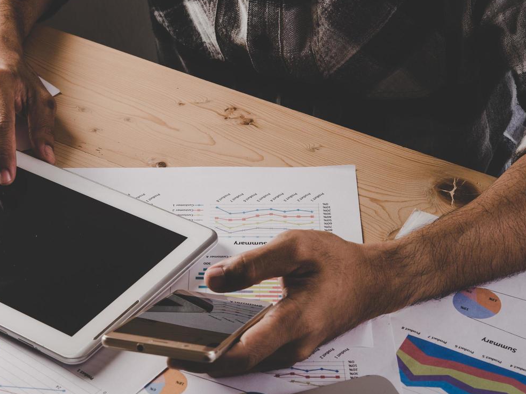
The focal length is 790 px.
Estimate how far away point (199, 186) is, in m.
0.66
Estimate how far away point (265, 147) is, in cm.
69.9
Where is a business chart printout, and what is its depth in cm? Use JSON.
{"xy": [245, 390], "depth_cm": 51.6}
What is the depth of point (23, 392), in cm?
51.6
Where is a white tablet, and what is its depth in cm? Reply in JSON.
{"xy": [22, 249], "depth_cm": 58.1}
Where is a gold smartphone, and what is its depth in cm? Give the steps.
Position in the image: (188, 326)
Edges: (102, 341), (270, 305)
Apparent size = √((270 - 102)² + (341 - 305)²) = 172 px
Physical size ≈ 10.9 cm
Depth = focal length · physical size / apparent size = 790 · 10.9 / 172 = 50.1 cm
